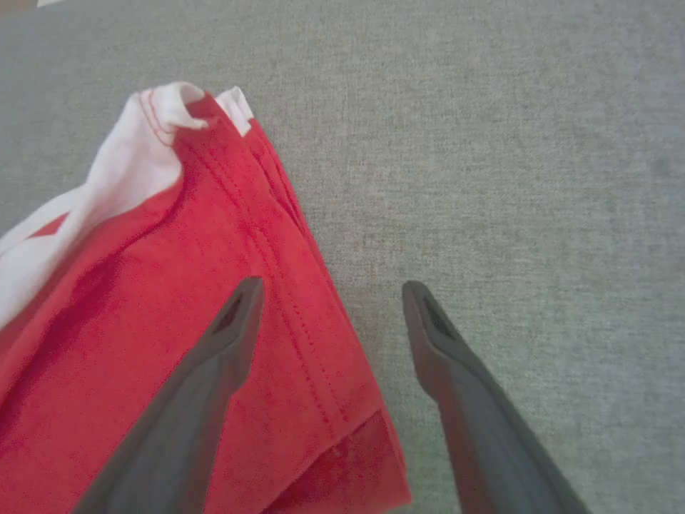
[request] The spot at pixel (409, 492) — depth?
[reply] The camera is 10.9 centimetres from the spot at pixel (409, 492).
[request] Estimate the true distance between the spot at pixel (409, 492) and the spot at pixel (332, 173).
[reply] Close to 11.0 centimetres.
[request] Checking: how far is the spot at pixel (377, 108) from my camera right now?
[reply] About 14.0 centimetres.
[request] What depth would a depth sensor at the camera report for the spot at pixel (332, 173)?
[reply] Its depth is about 13.6 centimetres.
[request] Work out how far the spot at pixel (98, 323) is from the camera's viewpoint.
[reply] Roughly 12.7 centimetres.
